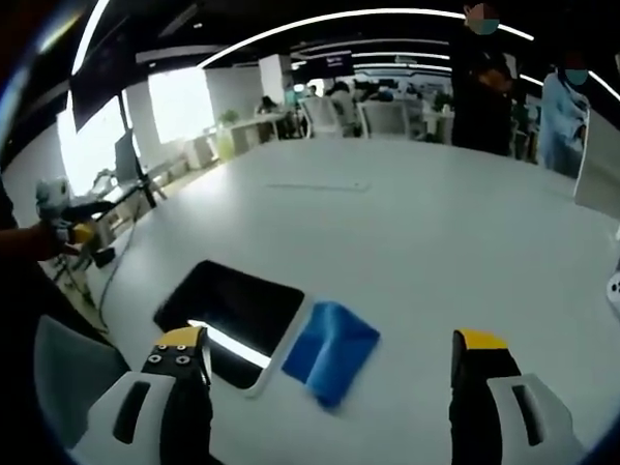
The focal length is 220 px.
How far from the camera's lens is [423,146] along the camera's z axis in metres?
0.823

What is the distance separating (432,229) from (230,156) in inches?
168.72

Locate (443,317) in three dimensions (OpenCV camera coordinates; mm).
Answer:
(166, 107, 222)

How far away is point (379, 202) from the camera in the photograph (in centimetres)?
46.8

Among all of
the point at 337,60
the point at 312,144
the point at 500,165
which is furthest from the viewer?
the point at 337,60

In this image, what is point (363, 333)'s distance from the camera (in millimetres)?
217

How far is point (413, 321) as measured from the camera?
0.229 m

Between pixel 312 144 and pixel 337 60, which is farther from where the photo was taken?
pixel 337 60

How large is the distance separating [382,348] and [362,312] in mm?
56

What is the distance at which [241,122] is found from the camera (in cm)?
377.4

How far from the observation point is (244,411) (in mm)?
167

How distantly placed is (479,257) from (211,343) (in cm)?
42.7

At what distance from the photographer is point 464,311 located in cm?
21.9

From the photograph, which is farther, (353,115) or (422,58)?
(422,58)

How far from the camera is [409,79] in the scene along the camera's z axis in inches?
171.48

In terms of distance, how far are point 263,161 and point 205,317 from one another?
768 mm

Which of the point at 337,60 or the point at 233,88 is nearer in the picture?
the point at 337,60

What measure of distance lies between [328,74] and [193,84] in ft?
12.430

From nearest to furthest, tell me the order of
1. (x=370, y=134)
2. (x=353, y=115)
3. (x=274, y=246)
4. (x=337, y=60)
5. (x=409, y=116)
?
(x=274, y=246)
(x=409, y=116)
(x=370, y=134)
(x=353, y=115)
(x=337, y=60)

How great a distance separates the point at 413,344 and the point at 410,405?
2.93 inches

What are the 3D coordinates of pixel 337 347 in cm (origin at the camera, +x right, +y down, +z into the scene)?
(2.8, 11.9, 20.3)

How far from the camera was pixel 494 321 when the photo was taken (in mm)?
190

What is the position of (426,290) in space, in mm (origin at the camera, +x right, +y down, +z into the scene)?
(159, 80, 262)
